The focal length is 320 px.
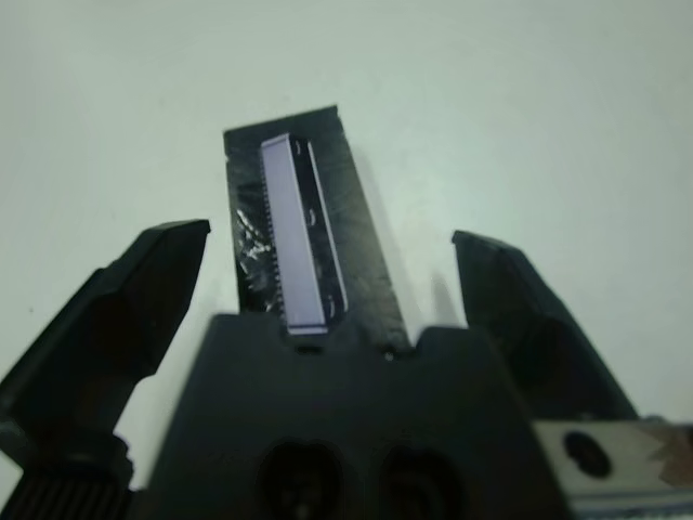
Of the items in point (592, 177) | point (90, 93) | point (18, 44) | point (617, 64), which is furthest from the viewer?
point (18, 44)

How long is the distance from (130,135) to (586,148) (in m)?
0.249

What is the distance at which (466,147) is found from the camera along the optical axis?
0.163 m

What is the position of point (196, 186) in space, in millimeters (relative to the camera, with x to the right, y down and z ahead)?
(-72, -40, 171)

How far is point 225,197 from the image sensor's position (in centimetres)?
16.7

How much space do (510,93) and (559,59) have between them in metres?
0.041

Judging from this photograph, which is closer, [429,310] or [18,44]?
[429,310]

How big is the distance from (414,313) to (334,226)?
0.050 m

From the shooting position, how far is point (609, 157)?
0.500 feet

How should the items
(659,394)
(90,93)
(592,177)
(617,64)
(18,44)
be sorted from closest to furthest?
(659,394) → (592,177) → (617,64) → (90,93) → (18,44)

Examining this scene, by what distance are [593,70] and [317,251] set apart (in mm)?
191

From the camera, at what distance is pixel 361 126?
175 mm

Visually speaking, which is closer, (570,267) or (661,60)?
(570,267)

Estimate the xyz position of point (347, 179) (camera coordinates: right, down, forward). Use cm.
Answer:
(0.7, -3.5, 13.3)

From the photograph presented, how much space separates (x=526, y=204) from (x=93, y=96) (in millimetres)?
266

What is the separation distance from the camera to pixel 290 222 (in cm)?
12.6

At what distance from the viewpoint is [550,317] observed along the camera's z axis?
0.068 meters

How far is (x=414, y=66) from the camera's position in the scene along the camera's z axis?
0.187 metres

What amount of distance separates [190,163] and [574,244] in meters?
0.195

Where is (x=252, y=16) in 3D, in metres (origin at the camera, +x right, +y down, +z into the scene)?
(-0.054, -0.170, 0.220)

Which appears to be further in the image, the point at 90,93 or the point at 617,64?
the point at 90,93

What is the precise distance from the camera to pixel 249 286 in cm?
11.9

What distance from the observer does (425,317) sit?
0.134m
